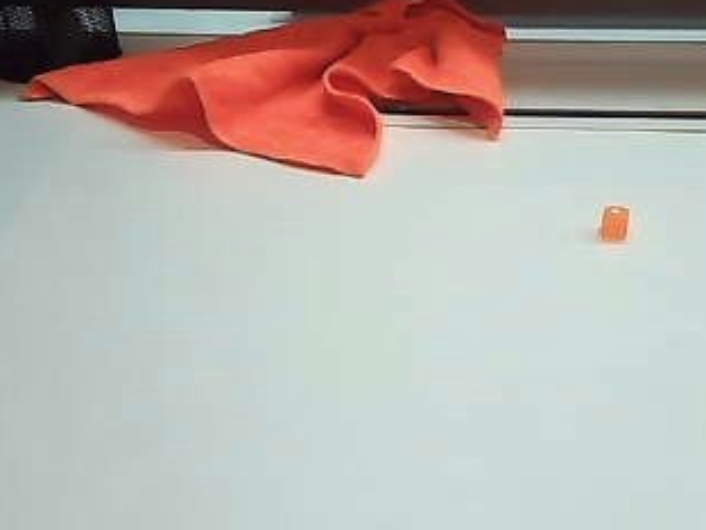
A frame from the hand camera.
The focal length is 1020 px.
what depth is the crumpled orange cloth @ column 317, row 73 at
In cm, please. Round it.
61

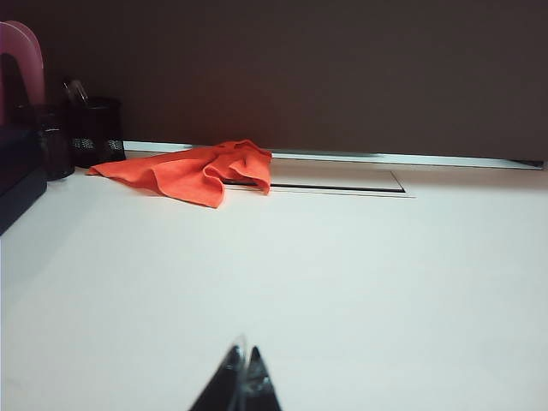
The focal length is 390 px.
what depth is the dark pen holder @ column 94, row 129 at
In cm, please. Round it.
62

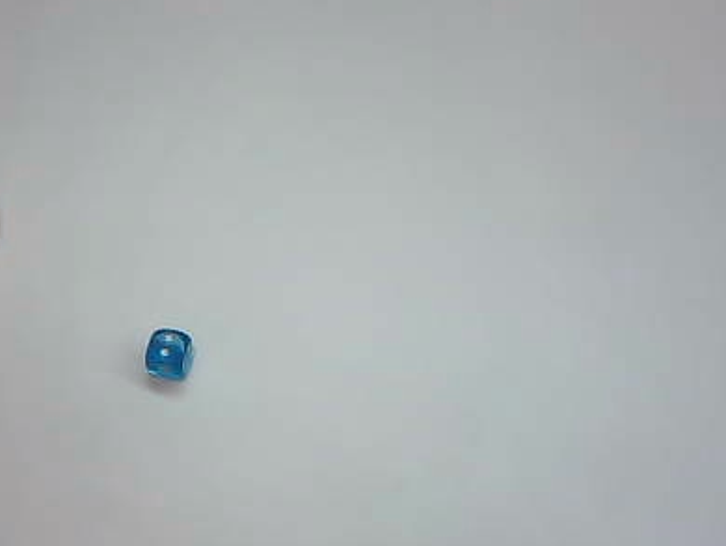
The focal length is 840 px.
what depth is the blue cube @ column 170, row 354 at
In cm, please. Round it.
25

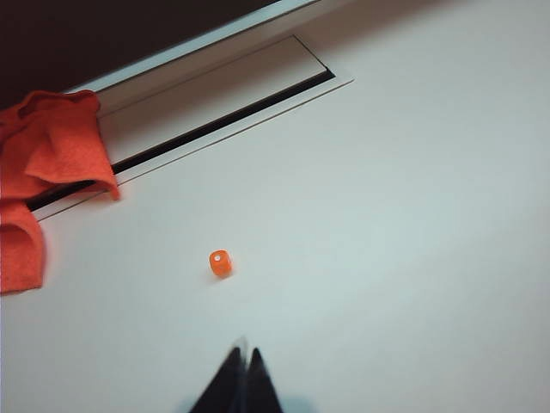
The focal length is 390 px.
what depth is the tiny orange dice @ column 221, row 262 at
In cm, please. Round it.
25

